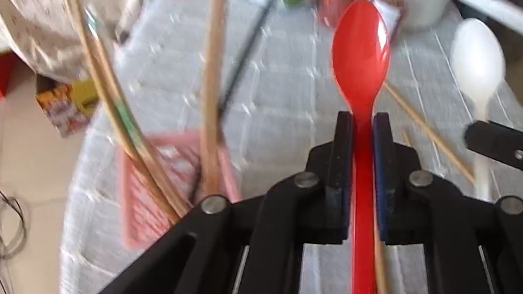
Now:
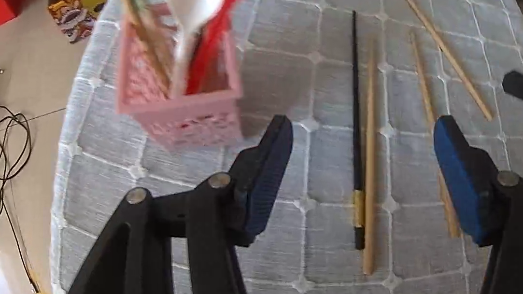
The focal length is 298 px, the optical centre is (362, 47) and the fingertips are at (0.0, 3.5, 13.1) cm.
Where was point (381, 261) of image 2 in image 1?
out of view
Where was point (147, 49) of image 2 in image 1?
[147, 181]
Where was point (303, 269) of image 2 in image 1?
out of view
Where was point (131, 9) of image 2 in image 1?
[126, 142]
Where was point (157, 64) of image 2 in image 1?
[159, 195]
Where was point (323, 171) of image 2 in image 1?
[335, 280]
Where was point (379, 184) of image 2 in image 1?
[392, 283]
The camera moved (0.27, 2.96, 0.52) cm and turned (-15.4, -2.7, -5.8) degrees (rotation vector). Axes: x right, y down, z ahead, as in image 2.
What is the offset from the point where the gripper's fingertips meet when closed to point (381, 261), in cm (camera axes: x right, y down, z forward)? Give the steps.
Match in image 1: out of view, so can't triangulate
Estimated depth ≈ 19.6 cm
Right of the camera ≈ 1.6 cm
Down from the camera ≈ 17.4 cm
Offset = (right, down, depth) - fingertips = (1.6, 17.4, 19.6) - (0.0, 3.5, 13.1) = (1.6, 13.9, 6.5) cm
Between the fingers? no
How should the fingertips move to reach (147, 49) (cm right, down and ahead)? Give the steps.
Match in image 1: (147, 181)
Lens distortion: too large to triangulate
Estimated depth ≈ 15.6 cm
Right of the camera ≈ -13.9 cm
Down from the camera ≈ 0.1 cm
Offset = (right, down, depth) - fingertips = (-13.9, 0.1, 15.6) - (0.0, 3.5, 13.1) = (-13.9, -3.4, 2.5) cm
Between the fingers? no
